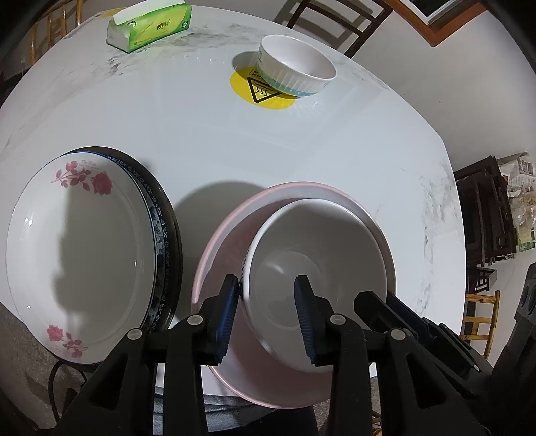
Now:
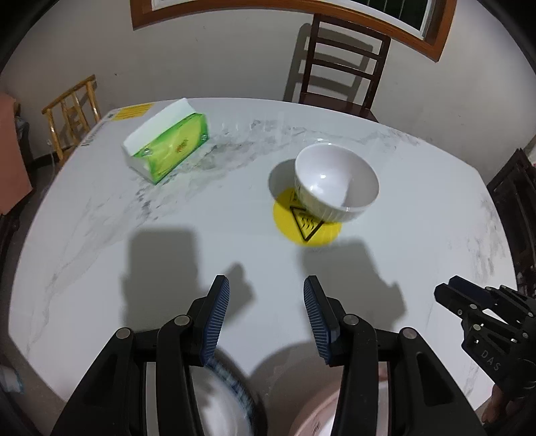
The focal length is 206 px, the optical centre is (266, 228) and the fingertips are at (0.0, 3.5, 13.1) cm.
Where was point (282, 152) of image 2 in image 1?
[252, 46]
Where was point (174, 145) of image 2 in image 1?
[157, 22]
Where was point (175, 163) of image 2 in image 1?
[152, 38]
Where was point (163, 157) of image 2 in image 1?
[145, 28]
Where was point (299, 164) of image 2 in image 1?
[265, 41]
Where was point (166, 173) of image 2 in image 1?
[142, 45]
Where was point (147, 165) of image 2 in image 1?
[127, 34]
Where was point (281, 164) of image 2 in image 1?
[248, 52]
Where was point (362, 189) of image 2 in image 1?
[322, 74]
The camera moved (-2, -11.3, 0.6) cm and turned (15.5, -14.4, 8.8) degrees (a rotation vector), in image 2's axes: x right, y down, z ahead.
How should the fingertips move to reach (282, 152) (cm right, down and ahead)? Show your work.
Match in image 1: (252, 46)
Lens distortion: too large to triangulate
Depth by eye ≈ 33.9 cm
Right of the camera ≈ 2.8 cm
Down from the camera ≈ -13.1 cm
Offset = (right, down, depth) − fingertips = (2.8, -13.1, 33.9) − (0.0, 3.5, 13.1) = (2.8, -16.6, 20.8) cm
Between the fingers? no
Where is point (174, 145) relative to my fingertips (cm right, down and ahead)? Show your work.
Match in image 1: (157, 22)
Lens distortion: too large to triangulate
Depth by eye ≈ 27.6 cm
Right of the camera ≈ -14.2 cm
Down from the camera ≈ -12.8 cm
Offset = (right, down, depth) − fingertips = (-14.2, -12.8, 27.6) − (0.0, 3.5, 13.1) = (-14.2, -16.3, 14.5) cm
Between the fingers? no
